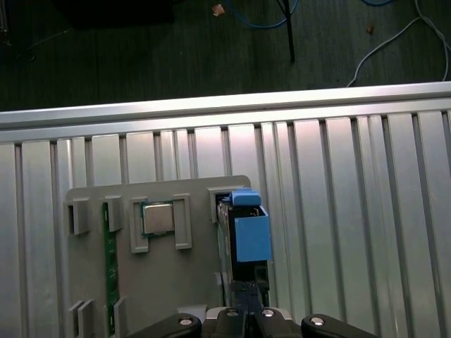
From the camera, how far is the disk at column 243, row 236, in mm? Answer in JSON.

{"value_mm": 161}

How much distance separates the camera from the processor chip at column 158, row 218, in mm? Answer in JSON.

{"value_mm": 297}

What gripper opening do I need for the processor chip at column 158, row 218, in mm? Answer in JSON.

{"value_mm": 31}

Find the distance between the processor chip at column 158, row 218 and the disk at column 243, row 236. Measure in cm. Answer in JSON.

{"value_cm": 15.9}

